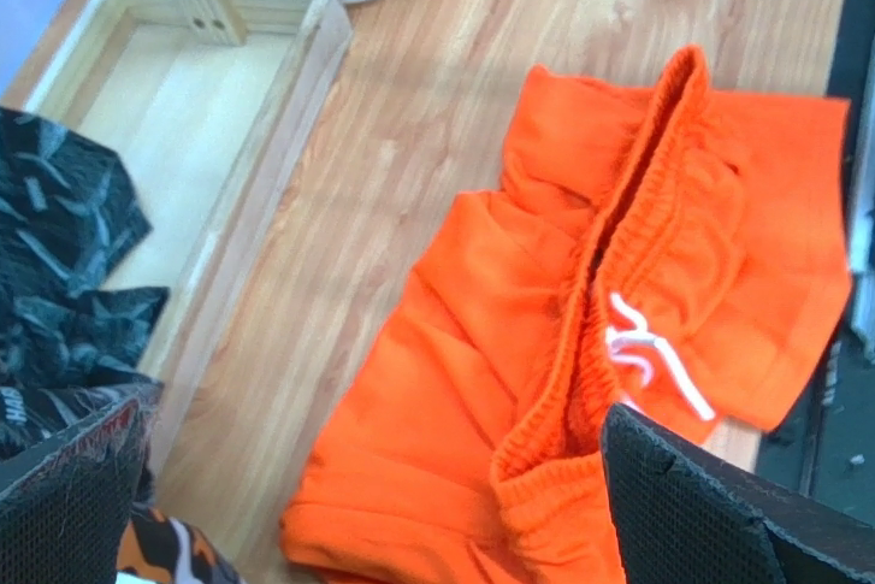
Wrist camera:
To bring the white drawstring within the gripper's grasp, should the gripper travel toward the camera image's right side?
Yes.

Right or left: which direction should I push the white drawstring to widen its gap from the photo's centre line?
Right.

